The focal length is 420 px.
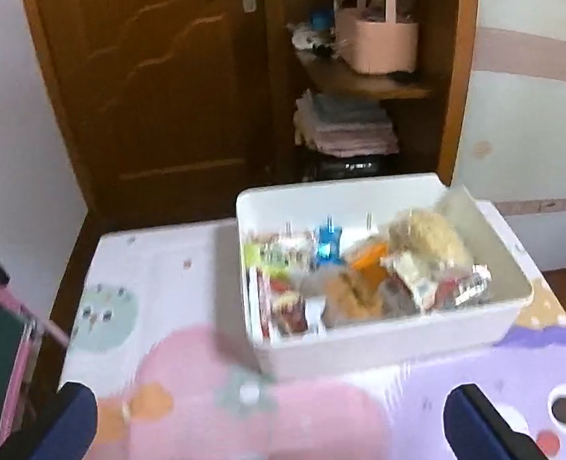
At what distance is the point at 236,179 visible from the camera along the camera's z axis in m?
1.733

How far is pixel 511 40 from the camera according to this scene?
0.829m

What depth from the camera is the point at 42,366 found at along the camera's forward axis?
112.7 cm

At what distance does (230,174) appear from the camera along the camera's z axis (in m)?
1.710

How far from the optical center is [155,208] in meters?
1.768

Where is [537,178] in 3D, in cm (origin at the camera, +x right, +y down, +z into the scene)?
(78.7, -17.6, 110.7)

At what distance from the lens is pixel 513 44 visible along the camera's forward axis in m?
0.836

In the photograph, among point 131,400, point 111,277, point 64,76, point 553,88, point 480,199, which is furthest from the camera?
point 64,76

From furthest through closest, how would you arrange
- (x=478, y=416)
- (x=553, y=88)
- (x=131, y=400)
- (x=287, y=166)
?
(x=287, y=166) → (x=553, y=88) → (x=131, y=400) → (x=478, y=416)

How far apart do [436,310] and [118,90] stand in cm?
141.0

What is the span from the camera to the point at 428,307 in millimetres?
433

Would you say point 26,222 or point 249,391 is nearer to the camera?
point 249,391

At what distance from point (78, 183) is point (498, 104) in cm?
158.6

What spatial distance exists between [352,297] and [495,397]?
0.200 metres

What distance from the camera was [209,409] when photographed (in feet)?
1.311

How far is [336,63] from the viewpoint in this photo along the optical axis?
44.20 inches

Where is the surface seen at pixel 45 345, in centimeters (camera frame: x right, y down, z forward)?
(-79.8, 37.2, 119.0)

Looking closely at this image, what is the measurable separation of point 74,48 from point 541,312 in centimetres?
158.2

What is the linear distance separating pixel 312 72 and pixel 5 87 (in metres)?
0.948

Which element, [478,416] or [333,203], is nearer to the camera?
[478,416]

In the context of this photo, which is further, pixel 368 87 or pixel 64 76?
pixel 64 76

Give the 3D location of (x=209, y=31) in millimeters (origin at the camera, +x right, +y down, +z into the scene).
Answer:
(-250, -710, 1343)

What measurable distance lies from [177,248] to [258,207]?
14.2 centimetres
